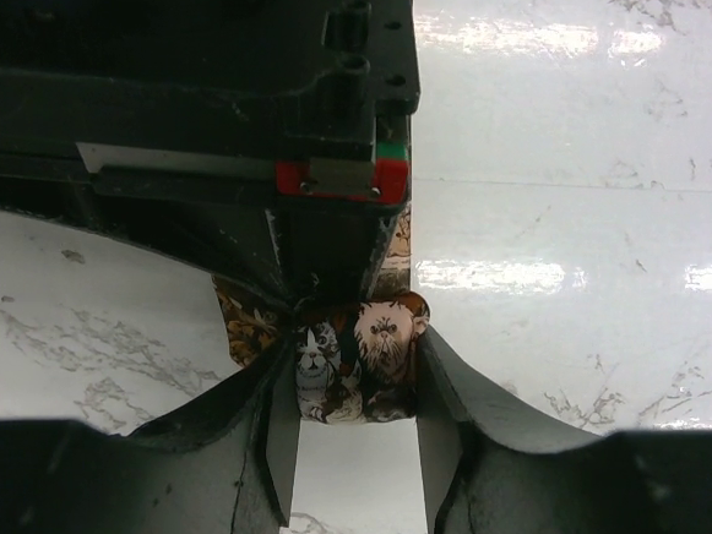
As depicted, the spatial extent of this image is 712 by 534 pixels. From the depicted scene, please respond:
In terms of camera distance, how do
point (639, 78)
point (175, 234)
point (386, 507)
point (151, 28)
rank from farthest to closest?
point (386, 507) → point (639, 78) → point (175, 234) → point (151, 28)

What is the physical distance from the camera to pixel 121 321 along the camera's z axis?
16.3cm

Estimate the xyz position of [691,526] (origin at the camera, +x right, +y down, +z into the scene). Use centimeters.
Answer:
(2.1, 1.6, 2.9)

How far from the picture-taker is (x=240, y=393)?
0.091 metres

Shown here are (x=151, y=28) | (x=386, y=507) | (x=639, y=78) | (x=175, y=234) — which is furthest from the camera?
(x=386, y=507)

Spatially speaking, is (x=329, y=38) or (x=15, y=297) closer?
(x=329, y=38)

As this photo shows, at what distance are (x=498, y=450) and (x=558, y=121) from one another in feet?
0.415

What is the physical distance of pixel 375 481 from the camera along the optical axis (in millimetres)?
184

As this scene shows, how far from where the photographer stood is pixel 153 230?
11.0 cm

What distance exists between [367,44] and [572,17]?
0.095 m

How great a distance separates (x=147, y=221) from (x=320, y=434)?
0.346ft

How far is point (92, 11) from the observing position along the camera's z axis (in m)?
0.063

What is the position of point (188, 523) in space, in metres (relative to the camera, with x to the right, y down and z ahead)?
(-0.020, 0.031, 0.056)

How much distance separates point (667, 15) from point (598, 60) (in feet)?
0.077

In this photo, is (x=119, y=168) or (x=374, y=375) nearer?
(x=119, y=168)

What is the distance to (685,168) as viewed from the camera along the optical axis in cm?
15.6

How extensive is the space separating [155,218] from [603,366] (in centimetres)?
15.9

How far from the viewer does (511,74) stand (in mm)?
146

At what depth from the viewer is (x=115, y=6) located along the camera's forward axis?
0.207ft

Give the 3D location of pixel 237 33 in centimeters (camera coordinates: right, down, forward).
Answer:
(-1.7, -3.3, 6.8)

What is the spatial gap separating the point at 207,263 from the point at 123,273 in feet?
0.180

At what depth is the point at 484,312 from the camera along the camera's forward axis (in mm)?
167
